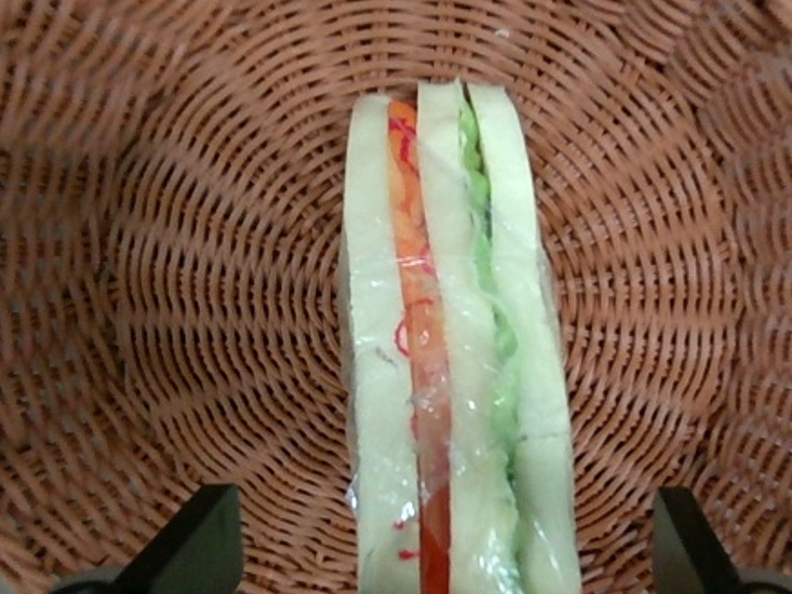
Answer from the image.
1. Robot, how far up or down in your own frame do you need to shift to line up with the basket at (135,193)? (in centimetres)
Up 6.6 cm
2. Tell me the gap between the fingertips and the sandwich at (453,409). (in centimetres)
2.8 cm
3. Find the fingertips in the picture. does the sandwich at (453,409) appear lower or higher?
Higher
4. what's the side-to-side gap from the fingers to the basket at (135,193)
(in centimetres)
Left 11.3 cm
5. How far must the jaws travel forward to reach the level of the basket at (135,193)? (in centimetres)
8.9 cm
